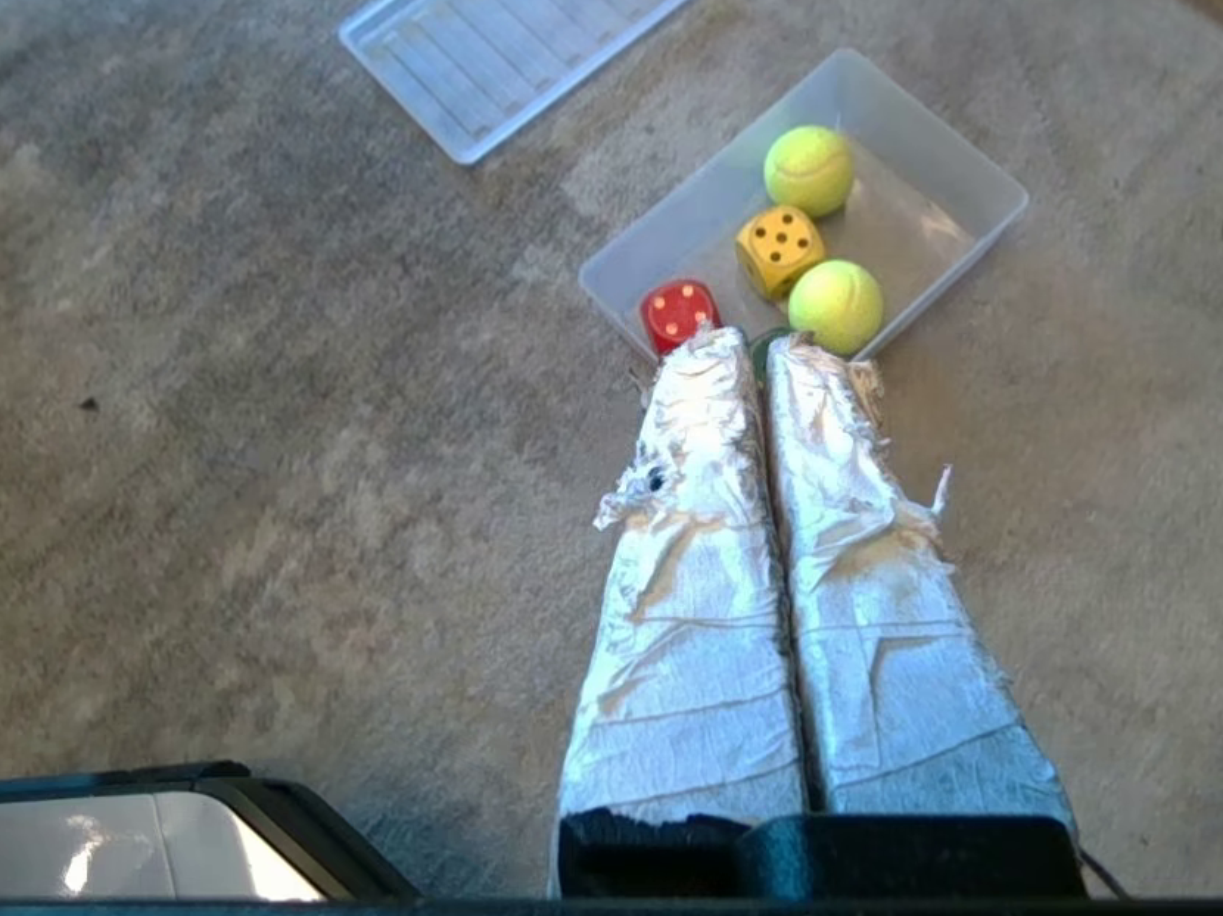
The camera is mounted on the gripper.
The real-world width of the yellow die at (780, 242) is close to 2.3 inches.
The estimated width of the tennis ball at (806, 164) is 2.5 inches.
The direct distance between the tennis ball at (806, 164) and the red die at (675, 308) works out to 5.7 inches.
